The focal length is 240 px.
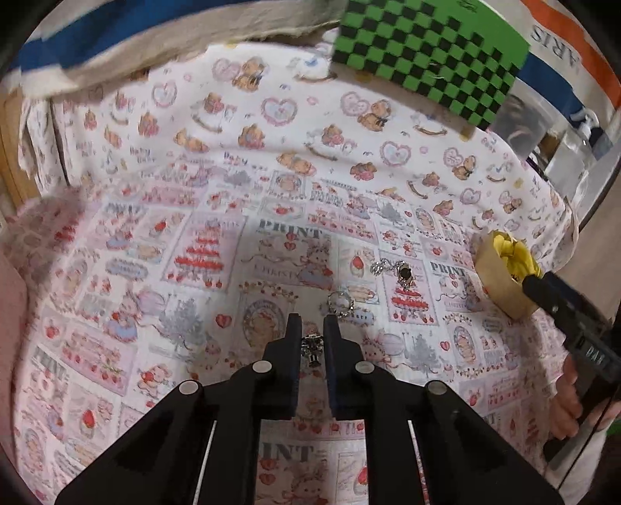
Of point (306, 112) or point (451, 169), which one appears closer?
point (306, 112)

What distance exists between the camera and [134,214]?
18.1cm

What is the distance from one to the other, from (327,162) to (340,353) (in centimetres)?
22.7

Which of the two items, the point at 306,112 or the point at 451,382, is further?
the point at 306,112

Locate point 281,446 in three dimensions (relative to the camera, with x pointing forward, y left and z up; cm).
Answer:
(10.4, 1.5, -10.6)

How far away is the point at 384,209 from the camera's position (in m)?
0.27

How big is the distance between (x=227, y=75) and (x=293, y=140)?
10.2cm

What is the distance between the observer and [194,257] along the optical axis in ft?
0.55

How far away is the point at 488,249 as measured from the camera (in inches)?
9.28

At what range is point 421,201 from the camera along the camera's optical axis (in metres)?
0.29

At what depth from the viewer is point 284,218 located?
0.21 m

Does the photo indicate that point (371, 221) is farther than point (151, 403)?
Yes

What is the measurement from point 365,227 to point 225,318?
157 mm

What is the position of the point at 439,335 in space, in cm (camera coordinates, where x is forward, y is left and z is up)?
(17.6, -11.2, -6.5)

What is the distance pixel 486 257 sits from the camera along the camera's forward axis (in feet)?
0.78

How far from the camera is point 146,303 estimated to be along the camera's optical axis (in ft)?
0.45

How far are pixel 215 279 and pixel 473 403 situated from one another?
233 millimetres
